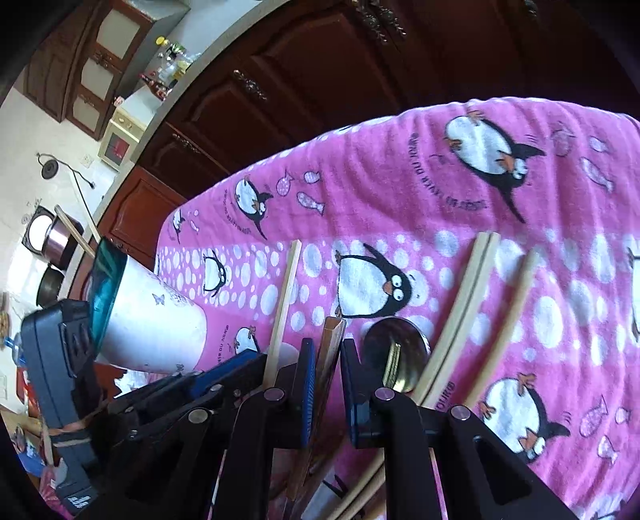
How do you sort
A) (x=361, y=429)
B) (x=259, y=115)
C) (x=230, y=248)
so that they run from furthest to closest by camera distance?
(x=259, y=115) > (x=230, y=248) > (x=361, y=429)

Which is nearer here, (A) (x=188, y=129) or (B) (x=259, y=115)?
(B) (x=259, y=115)

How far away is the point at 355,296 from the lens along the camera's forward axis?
15.2 centimetres

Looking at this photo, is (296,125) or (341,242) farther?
(296,125)

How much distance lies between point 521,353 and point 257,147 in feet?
3.10

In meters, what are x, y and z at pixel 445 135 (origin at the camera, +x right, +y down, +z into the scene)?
(0.066, -0.080, 0.103)

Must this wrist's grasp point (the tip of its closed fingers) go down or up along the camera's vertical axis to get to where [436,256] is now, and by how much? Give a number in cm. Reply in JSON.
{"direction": "up", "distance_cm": 5.2}

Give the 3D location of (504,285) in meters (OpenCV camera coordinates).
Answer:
(0.092, 0.001, 0.100)

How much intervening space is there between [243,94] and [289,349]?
0.79 meters

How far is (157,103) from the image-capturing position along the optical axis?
0.87 m

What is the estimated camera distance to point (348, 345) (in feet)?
0.38

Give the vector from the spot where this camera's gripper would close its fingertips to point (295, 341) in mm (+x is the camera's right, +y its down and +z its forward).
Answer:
(-20, 2, 37)

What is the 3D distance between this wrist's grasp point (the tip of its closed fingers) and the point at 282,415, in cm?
5.8

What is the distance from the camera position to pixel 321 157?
15.3 cm

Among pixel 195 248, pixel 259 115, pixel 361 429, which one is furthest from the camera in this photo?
pixel 259 115

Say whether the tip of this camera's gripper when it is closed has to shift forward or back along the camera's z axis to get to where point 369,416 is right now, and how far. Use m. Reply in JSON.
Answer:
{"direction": "back", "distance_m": 0.058}

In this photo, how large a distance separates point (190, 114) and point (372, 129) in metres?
0.88

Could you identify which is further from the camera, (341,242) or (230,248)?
(230,248)

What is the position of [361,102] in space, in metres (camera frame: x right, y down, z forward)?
(0.113, -0.524, 0.564)

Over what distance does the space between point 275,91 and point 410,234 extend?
2.344ft

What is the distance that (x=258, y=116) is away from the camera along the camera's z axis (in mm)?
652

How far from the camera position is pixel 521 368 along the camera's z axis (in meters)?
0.08

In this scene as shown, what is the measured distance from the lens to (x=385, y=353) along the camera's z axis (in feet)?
0.40

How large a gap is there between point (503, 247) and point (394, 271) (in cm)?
6.5

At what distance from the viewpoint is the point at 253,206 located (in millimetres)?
207

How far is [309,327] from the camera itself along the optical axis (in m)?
0.16

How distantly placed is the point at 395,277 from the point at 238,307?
145 millimetres
